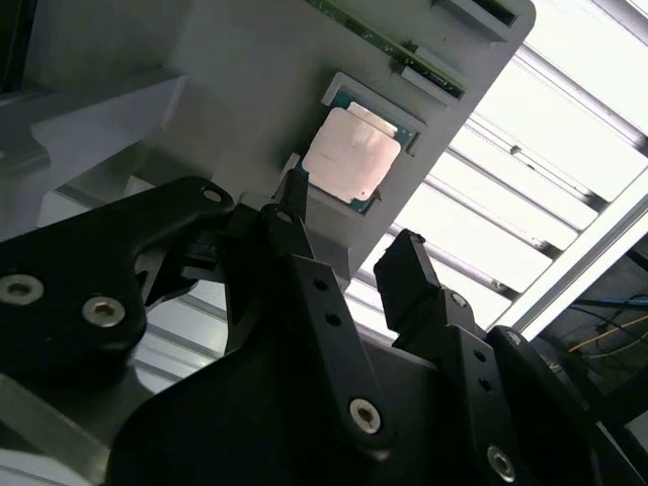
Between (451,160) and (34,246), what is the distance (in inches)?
8.45

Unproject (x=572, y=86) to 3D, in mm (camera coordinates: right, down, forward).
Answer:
(137, -84, 216)

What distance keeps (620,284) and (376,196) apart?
4.436 feet

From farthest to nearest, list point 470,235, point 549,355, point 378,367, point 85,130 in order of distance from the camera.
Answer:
point 549,355
point 470,235
point 85,130
point 378,367

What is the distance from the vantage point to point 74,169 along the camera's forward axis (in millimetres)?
132

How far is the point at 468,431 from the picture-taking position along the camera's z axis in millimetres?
69

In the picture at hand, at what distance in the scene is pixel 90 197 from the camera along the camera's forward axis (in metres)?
0.25

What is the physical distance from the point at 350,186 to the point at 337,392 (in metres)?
0.17

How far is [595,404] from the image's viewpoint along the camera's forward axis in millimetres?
1230

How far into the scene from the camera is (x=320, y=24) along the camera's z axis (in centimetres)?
19.7

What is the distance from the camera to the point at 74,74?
0.21m

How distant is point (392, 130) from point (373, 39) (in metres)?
0.04

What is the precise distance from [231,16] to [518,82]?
15.5 centimetres

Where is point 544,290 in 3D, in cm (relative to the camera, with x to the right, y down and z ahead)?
(15.4, 3.4, 27.7)

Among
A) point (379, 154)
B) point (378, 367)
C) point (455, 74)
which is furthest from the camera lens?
point (379, 154)

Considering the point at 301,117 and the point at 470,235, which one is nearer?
the point at 301,117

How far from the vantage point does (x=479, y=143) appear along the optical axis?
231mm

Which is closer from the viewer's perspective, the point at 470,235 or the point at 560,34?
the point at 560,34

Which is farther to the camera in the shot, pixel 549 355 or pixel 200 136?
pixel 549 355

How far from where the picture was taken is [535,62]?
211 millimetres

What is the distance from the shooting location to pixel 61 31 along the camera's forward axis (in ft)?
0.66

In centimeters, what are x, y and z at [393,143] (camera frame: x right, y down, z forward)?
(3.7, -5.1, 20.9)

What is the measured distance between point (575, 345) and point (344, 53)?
1.50m
